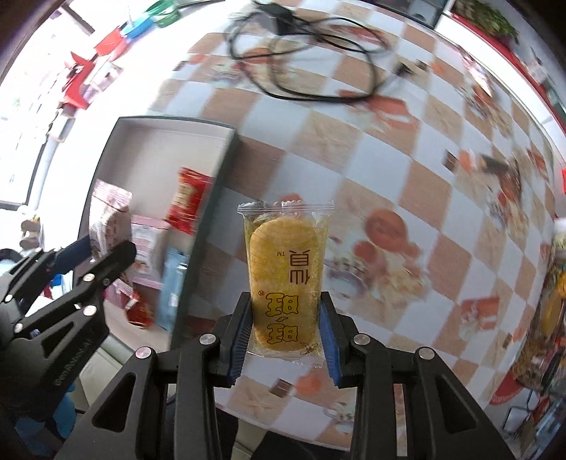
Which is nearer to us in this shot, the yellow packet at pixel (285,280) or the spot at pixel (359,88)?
the yellow packet at pixel (285,280)
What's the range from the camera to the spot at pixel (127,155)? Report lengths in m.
around 0.242 m
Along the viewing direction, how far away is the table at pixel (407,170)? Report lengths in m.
around 0.215 m
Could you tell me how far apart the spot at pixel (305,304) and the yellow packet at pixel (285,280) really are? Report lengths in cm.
around 1.7 cm
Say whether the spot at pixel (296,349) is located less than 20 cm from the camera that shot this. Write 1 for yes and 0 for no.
1
